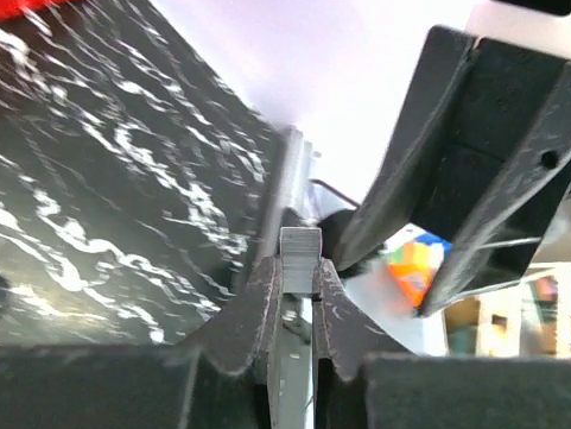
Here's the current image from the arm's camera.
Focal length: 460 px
**Question:** Please compare the point at <458, 172> and the staples at <299, 252> and say which is nearer to the camera.
**Answer:** The staples at <299, 252>.

**Question:** Is the point at <265, 33> nearer to the point the photo was taken from than the point at <32, 194>? (Y/N)
**Answer:** N.

**Question:** How far apart, point to point, are the staples at <299, 252> and the point at <356, 183>? Report lengths in mm.
**Answer:** 850 millimeters.

**Question:** If I'm looking through this camera, how far away is the point at <368, 6>? Report lengths in mm.
**Answer:** 701 millimeters.

**Question:** What's the distance to the point at <99, 313> from the camera position? Report lengths in mm.
**Answer:** 424 millimeters.

**Question:** What depth would a depth sensor at the camera report for the point at <238, 144>? Report lengths in mm.
**Answer:** 715 millimeters.

